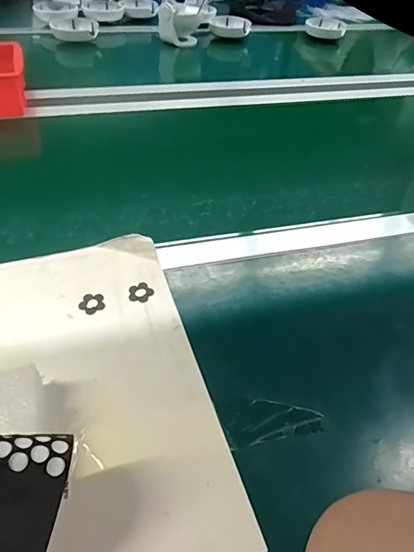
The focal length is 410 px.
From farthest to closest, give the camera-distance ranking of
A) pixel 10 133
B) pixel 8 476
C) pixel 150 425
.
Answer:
pixel 10 133 > pixel 150 425 > pixel 8 476

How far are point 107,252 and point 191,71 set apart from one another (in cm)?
83.1

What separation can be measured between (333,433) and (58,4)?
131.1 cm

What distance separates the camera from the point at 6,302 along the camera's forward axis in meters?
0.426

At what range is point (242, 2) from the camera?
1352mm

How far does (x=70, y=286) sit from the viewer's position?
1.467ft

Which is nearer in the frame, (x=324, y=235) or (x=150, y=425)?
(x=150, y=425)

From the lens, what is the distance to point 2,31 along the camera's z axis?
1.057m

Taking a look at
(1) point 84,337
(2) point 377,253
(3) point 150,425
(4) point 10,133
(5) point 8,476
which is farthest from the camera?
(4) point 10,133

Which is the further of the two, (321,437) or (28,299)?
(28,299)

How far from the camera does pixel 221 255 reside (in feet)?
1.672

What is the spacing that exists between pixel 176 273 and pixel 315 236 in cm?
19.7

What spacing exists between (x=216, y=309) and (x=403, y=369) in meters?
0.197

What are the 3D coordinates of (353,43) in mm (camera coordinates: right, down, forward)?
(620, -987, 1748)

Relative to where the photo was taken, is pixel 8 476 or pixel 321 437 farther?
pixel 321 437

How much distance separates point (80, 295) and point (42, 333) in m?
0.057

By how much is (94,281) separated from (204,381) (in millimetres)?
170

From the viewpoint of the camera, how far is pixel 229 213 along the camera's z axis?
57.3 centimetres

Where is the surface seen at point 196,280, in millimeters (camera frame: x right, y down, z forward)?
(-12, 5, 471)

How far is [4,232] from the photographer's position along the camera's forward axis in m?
0.505

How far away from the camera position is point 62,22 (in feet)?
3.370

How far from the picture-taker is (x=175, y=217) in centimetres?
55.9

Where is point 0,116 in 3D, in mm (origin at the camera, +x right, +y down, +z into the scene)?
(-362, -280, 723)
